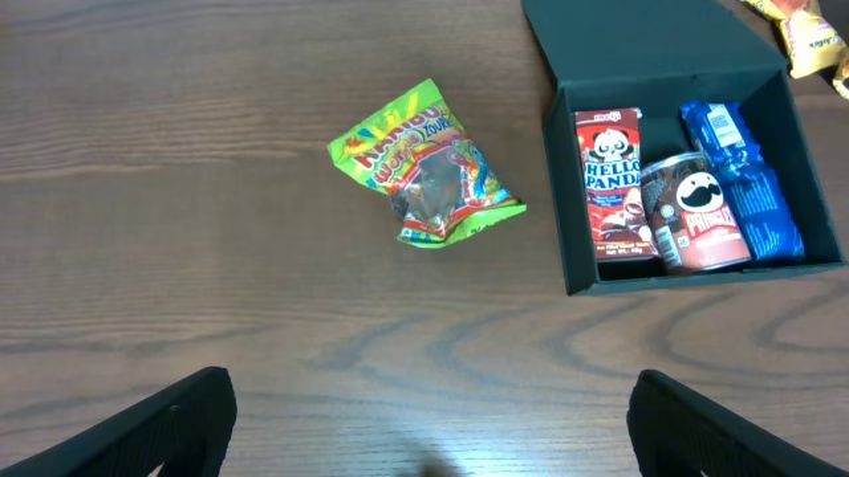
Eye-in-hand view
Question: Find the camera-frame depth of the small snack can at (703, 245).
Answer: 35.3 centimetres from the camera.

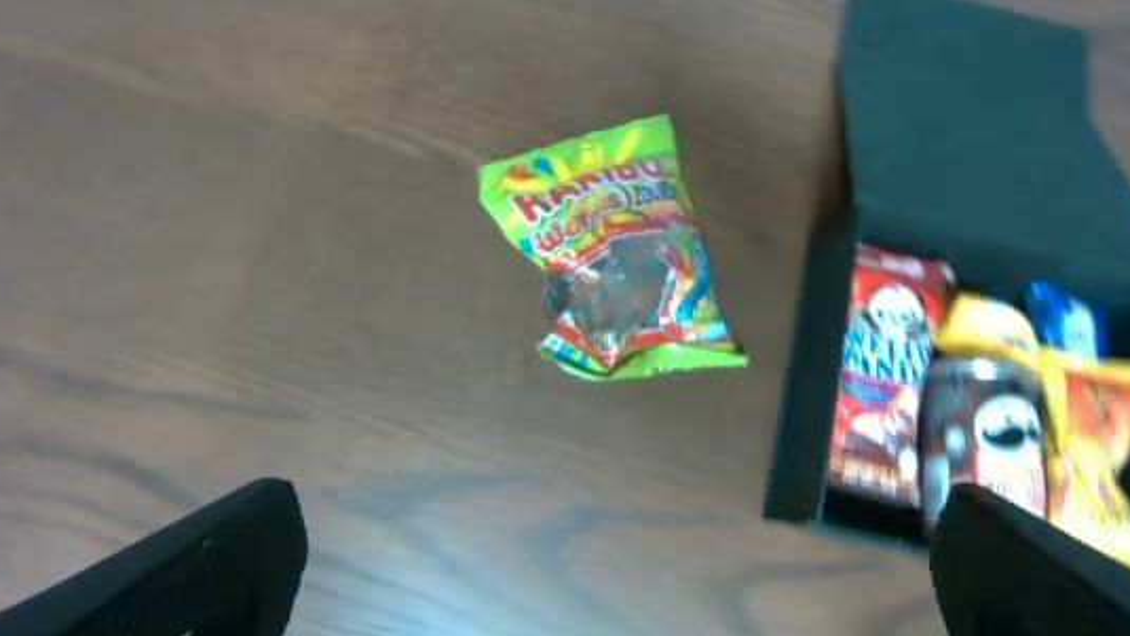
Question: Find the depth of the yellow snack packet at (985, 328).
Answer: 40.0 centimetres from the camera.

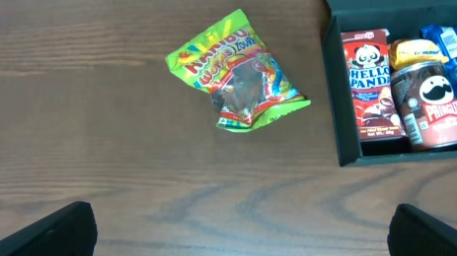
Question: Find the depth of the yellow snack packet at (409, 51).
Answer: 40.0 centimetres from the camera.

